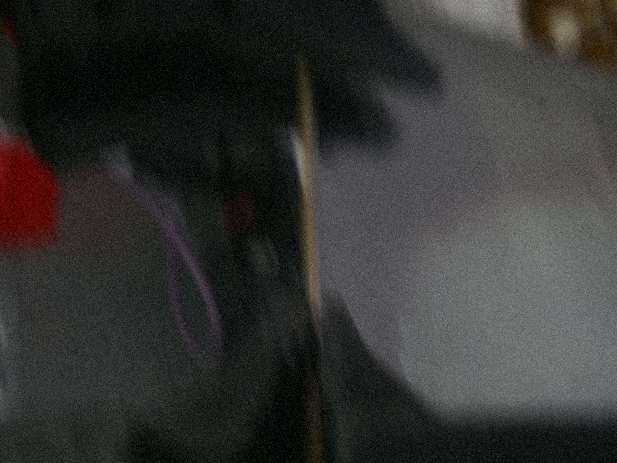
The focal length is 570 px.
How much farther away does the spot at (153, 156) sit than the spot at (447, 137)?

0.235 meters

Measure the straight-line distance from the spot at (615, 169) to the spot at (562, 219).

0.052 meters

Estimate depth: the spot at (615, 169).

0.251 meters

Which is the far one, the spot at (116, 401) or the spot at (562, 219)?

the spot at (116, 401)

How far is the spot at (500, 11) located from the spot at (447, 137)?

0.286 meters

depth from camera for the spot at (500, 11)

0.441 meters

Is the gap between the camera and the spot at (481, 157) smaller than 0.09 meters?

no

